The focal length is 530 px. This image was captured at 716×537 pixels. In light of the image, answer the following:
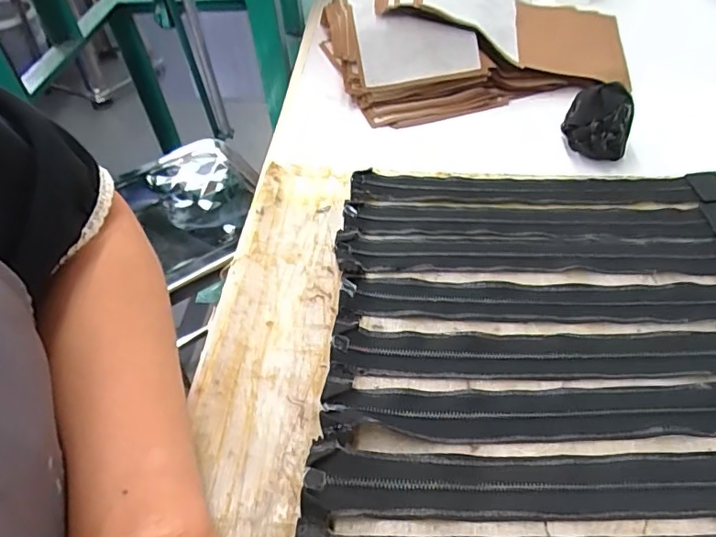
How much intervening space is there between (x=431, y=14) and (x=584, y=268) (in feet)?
0.942

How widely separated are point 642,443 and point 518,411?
0.213ft

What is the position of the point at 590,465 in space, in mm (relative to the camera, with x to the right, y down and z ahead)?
(120, 102, 265)

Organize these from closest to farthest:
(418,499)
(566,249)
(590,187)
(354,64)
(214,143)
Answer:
(418,499)
(566,249)
(590,187)
(354,64)
(214,143)

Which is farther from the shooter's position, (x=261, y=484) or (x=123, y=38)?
(x=123, y=38)

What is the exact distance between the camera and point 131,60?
118.2 cm

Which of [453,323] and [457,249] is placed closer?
[453,323]

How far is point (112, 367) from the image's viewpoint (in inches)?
10.04

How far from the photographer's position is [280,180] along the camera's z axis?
1.425 feet

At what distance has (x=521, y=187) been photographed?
0.421 m

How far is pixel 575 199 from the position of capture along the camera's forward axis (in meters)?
0.409

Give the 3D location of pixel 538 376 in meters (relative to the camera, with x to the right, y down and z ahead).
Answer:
(0.106, 0.063, 0.304)

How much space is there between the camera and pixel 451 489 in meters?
0.260

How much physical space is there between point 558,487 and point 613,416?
5.6 cm

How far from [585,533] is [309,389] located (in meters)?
0.158

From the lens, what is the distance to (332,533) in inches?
9.71

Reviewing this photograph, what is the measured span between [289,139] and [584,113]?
50.8 cm

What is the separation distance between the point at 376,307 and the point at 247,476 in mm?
127

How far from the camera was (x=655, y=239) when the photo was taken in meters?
0.375

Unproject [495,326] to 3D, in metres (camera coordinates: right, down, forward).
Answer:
(0.087, 0.037, 0.328)

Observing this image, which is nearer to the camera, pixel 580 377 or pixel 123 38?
pixel 580 377

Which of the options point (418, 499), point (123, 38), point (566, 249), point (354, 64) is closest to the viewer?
point (418, 499)

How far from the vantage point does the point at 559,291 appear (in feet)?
1.134
